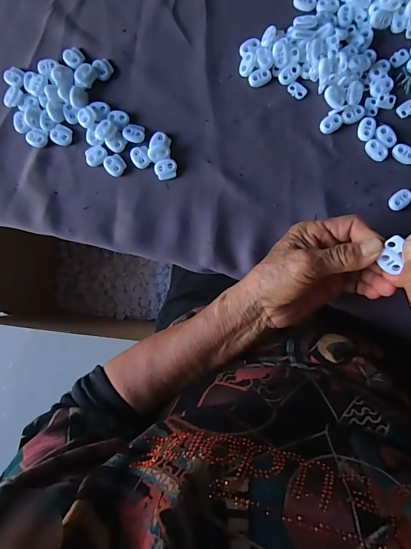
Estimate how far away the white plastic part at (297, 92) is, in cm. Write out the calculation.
Edges: (290, 84), (303, 97)
Physical size ≈ 1.9 cm
Size in pixels = √((303 - 290)² + (97 - 84)²) = 18 px
Focal length ≈ 340 px
Distance from the camera = focal length · physical size / size in pixels = 340 · 1.9 / 18 = 35.9 cm
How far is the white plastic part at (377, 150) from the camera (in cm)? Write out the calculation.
Edges: (367, 141), (384, 159)
Physical size ≈ 2.4 cm
Size in pixels = √((384 - 367)² + (159 - 141)²) = 25 px
Distance from the camera = focal length · physical size / size in pixels = 340 · 2.4 / 25 = 32.6 cm
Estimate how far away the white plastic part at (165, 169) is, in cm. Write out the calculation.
Edges: (153, 168), (177, 168)
Physical size ≈ 2.3 cm
Size in pixels = 177 - 153 = 24 px
Distance from the camera = focal length · physical size / size in pixels = 340 · 2.3 / 24 = 32.6 cm
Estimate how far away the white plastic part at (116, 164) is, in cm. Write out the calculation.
Edges: (106, 157), (123, 173)
Physical size ≈ 2.4 cm
Size in pixels = √((123 - 106)² + (173 - 157)²) = 23 px
Distance from the camera = focal length · physical size / size in pixels = 340 · 2.4 / 23 = 35.5 cm
